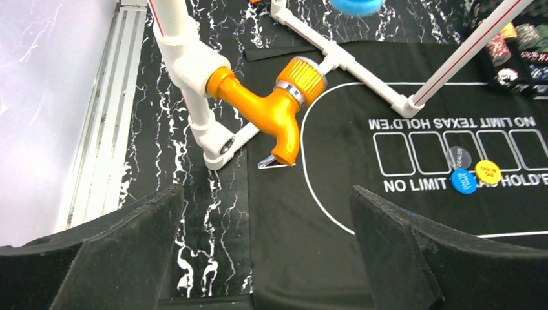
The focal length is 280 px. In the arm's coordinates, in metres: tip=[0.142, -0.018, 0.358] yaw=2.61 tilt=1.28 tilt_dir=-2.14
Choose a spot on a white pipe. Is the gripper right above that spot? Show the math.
White pipe: pixel (503, 13)
Going straight down, the gripper lands at: (242, 249)
Gap right in the picture ≈ 0.305 m
Gap up in the picture ≈ 0.261 m
Picture right, in the arm's axes = (cos(yaw), sin(yaw)) = (cos(2.61), sin(2.61)) = (-0.862, 0.507)
Picture up, in the arm's axes = (-sin(yaw), cos(yaw)) = (-0.507, -0.862)
Move = gap right × picture right + gap up × picture up = 0.305 × (-0.862, 0.507) + 0.261 × (-0.507, -0.862) = (-0.395, -0.070) m
Target = tip + move = (0.142, -0.018) + (-0.395, -0.070) = (-0.253, -0.088) m
Distance to move = √((-0.395)² + (-0.070)²) = 0.401 m
Lined up (within 0.02 m)? 0.401 ≥ 0.02, so no
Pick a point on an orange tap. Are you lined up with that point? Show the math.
Orange tap: pixel (269, 111)
Going straight down, the gripper lands at: (242, 249)
Gap right in the picture ≈ 0.008 m
Gap up in the picture ≈ 0.081 m
Picture right, in the arm's axes = (cos(yaw), sin(yaw)) = (cos(2.61), sin(2.61)) = (-0.862, 0.507)
Picture up, in the arm's axes = (-sin(yaw), cos(yaw)) = (-0.507, -0.862)
Move = gap right × picture right + gap up × picture up = 0.008 × (-0.862, 0.507) + 0.081 × (-0.507, -0.862) = (-0.048, -0.066) m
Target = tip + move = (0.142, -0.018) + (-0.048, -0.066) = (0.094, -0.084) m
Distance to move = √((-0.048)² + (-0.066)²) = 0.082 m
Lined up (within 0.02 m)? 0.082 ≥ 0.02, so no
